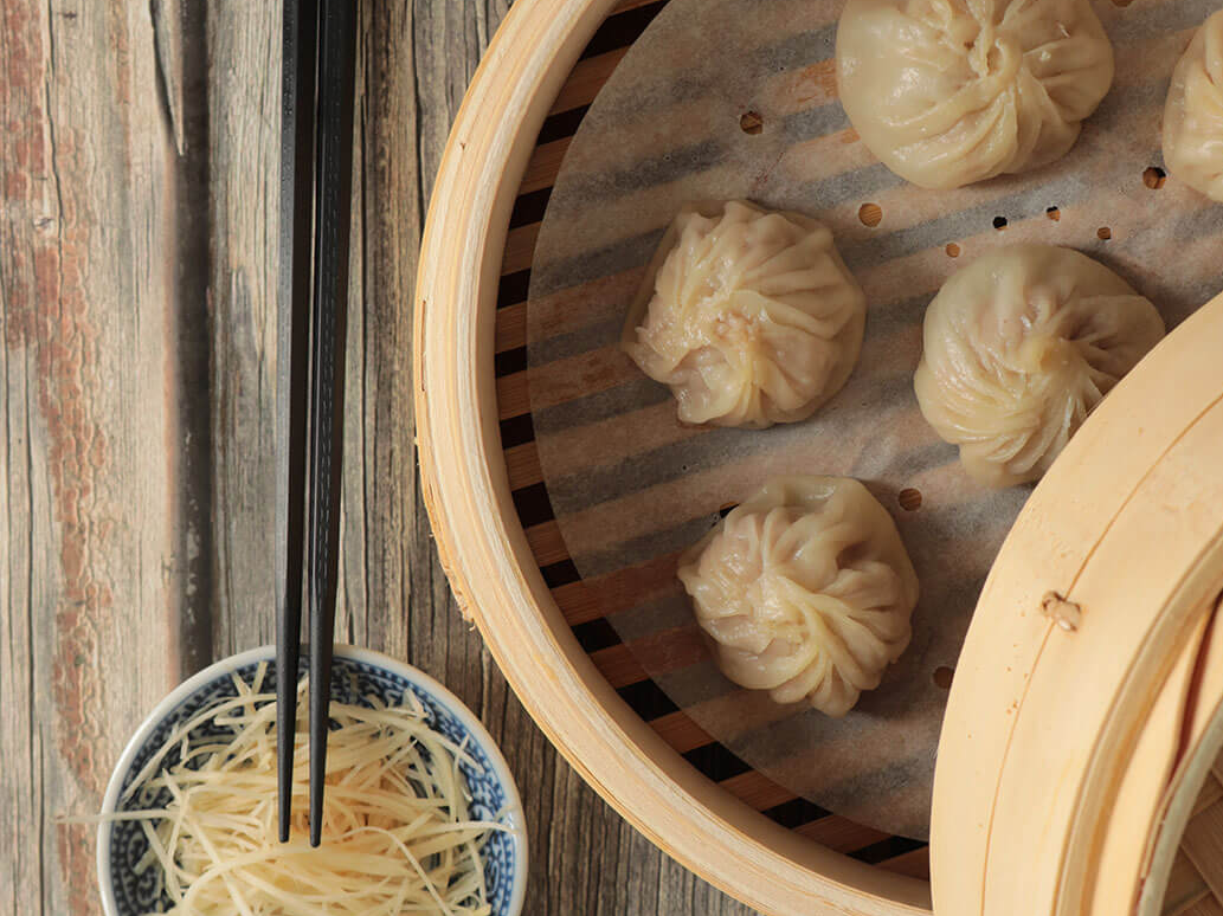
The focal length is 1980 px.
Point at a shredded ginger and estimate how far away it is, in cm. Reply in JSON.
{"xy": [294, 884], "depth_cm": 44.9}
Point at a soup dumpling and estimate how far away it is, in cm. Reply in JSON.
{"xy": [969, 57], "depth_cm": 40.1}
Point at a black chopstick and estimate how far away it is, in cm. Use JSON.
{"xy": [294, 234], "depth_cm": 43.2}
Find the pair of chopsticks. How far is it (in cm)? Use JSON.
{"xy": [311, 252], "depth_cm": 44.4}
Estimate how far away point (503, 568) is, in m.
0.400
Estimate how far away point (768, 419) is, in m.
0.421
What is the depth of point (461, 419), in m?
0.401
